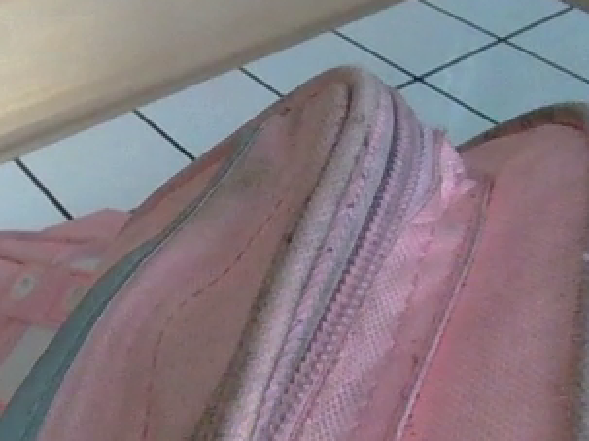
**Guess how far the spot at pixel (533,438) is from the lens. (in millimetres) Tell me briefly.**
That's 95mm.

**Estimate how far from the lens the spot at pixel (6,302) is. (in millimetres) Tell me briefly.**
Roughly 389mm.

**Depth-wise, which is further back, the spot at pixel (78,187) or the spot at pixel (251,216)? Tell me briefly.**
It would be the spot at pixel (78,187).

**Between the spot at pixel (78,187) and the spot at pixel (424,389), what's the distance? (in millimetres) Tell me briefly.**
Best guess: 434mm.

